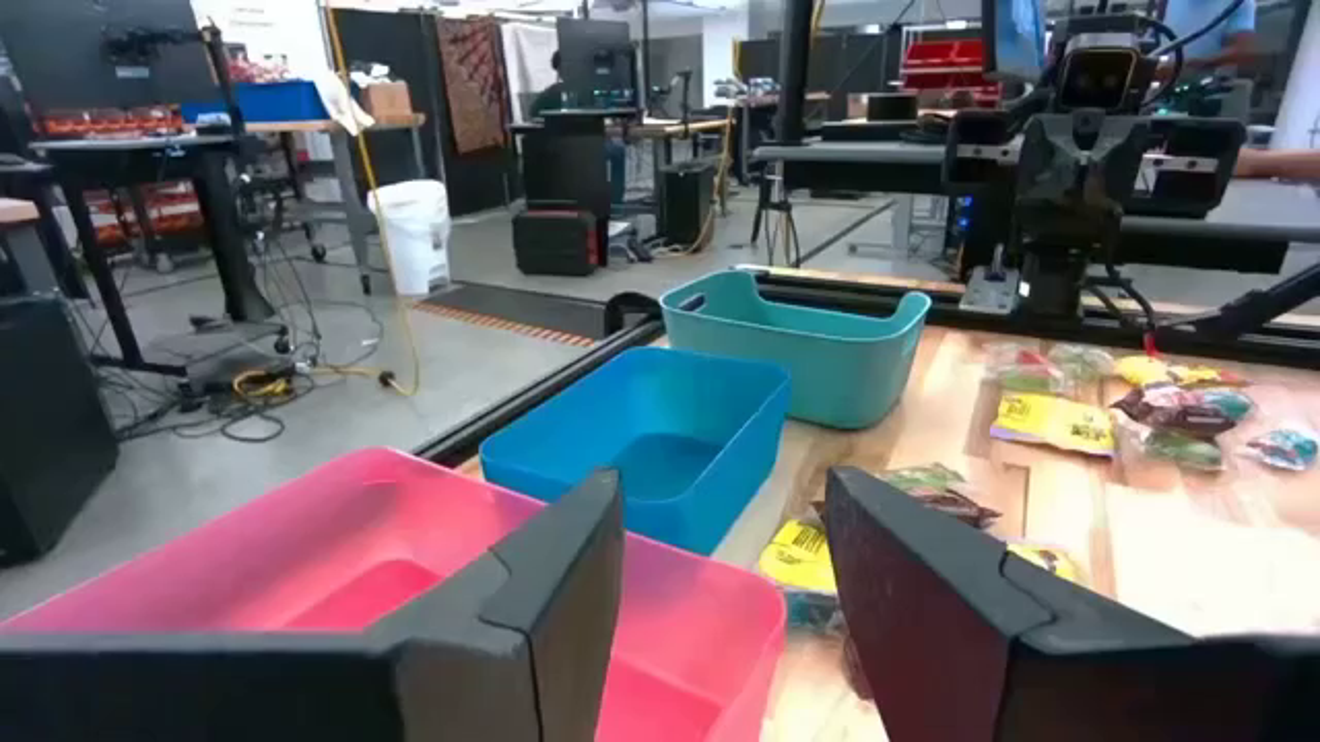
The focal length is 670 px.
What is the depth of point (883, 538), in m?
0.08
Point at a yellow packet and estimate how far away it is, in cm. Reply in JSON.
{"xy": [1065, 423], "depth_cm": 49.8}
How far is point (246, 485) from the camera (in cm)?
209.0
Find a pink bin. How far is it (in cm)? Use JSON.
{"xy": [318, 557], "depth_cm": 35.3}
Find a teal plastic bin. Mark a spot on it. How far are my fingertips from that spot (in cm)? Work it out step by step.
Where the fingertips would meet: at (727, 494), depth ≈ 11.0 cm
Teal plastic bin: at (846, 353), depth ≈ 46.6 cm
Forward = object depth - fingertip depth = 46.6 - 11.0 = 35.6 cm
Right of the fingertips ≈ 11.6 cm
Down from the fingertips ≈ -3.6 cm
Total distance = √(forward² + right² + down²) = √(35.6² + 11.6² + (-3.6)²) = 37.6 cm
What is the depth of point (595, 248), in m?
4.33
